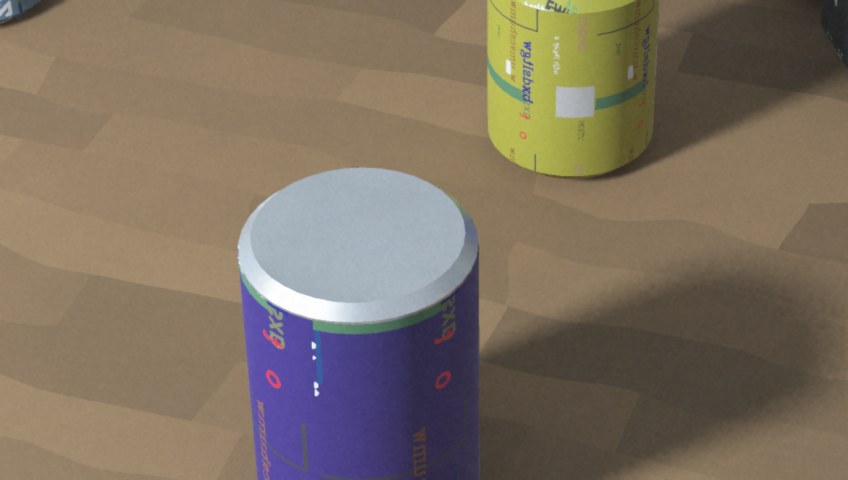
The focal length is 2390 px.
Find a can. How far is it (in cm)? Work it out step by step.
Pixel: (362, 330)
Endpoints: (244, 325), (478, 323)
Apparent span = √((478 - 244)² + (325 - 323)²) = 234 px
Actual span ≈ 7.2 cm
Distance from the camera = focal length × actual span / apparent span = 2390 × 7.2 / 234 = 73.5 cm
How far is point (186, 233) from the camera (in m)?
0.910
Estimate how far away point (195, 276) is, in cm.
89.0
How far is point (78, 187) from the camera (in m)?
0.933
